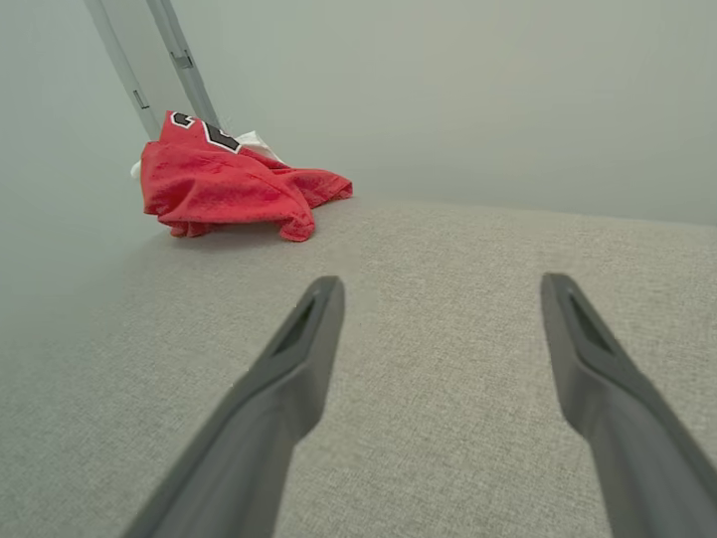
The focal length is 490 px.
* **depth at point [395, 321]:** 32.9 centimeters
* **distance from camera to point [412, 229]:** 44.7 centimeters
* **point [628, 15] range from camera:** 52.2 centimeters
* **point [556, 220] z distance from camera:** 41.0 centimeters
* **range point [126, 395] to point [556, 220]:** 35.5 centimeters
